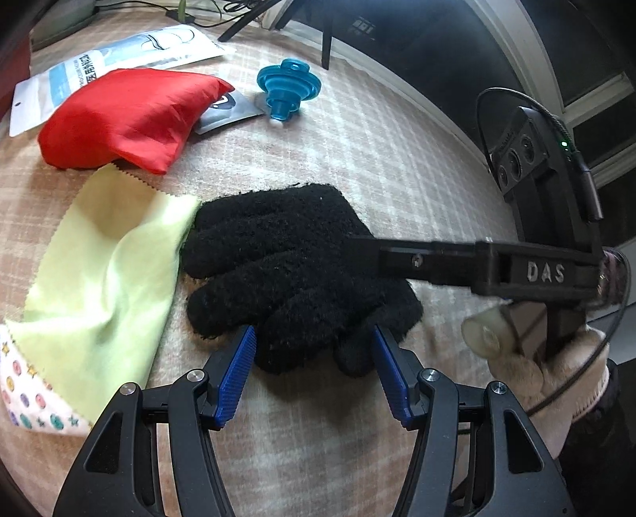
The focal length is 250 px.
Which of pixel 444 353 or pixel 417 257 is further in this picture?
pixel 444 353

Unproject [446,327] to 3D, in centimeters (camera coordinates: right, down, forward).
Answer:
(16.8, 7.9, 27.0)

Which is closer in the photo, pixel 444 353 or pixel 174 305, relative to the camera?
pixel 174 305

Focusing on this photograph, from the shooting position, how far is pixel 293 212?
0.162 meters

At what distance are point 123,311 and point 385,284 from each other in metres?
0.171

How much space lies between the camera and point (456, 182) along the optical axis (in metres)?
0.464

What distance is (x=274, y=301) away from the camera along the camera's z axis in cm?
13.3

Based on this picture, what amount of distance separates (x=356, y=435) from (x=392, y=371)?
0.127 m

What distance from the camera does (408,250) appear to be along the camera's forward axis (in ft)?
0.346

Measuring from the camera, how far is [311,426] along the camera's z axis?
0.150 m

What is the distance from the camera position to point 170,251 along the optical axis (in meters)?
0.128

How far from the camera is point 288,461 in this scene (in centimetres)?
13.2

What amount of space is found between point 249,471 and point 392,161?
38.5cm

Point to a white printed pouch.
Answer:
(119, 60)

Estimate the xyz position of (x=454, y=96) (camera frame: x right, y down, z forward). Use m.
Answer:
(0.395, -0.474, 0.485)

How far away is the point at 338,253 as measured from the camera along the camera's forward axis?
0.161m

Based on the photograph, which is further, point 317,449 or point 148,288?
point 317,449

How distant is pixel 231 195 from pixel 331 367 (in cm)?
14.4
